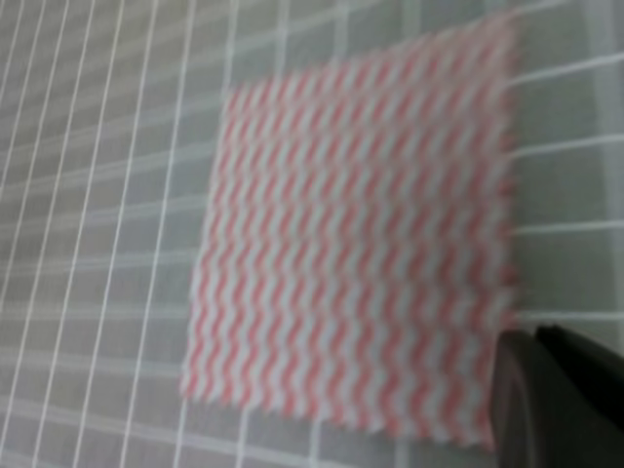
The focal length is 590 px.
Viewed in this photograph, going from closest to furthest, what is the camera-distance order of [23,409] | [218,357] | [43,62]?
1. [218,357]
2. [23,409]
3. [43,62]

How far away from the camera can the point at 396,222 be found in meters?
0.305

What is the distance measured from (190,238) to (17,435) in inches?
8.22

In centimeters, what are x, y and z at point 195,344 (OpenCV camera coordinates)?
(-6.4, 5.7, 36.3)

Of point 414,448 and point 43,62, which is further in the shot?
point 43,62

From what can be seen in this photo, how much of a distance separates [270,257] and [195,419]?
10.4 centimetres

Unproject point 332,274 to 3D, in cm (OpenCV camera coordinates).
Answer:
(1.7, 1.3, 31.8)

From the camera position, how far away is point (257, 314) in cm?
34.1

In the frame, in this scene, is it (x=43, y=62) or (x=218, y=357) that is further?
(x=43, y=62)

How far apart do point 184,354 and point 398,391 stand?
14.6 centimetres

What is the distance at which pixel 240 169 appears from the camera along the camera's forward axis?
0.382 metres

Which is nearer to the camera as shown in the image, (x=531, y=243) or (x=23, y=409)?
(x=531, y=243)

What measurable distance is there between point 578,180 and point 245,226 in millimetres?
188

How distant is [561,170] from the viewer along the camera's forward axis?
0.273 m

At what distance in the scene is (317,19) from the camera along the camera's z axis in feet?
1.250

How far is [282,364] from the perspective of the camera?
0.321m

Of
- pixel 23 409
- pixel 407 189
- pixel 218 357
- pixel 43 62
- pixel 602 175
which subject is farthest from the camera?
pixel 43 62

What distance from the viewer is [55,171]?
52.1 cm

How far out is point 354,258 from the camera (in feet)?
1.029

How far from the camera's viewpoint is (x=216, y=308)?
360 millimetres

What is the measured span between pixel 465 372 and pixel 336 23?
0.746ft

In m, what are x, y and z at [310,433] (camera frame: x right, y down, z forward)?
(0.005, 0.092, 0.300)

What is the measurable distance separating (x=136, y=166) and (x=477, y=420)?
313 millimetres
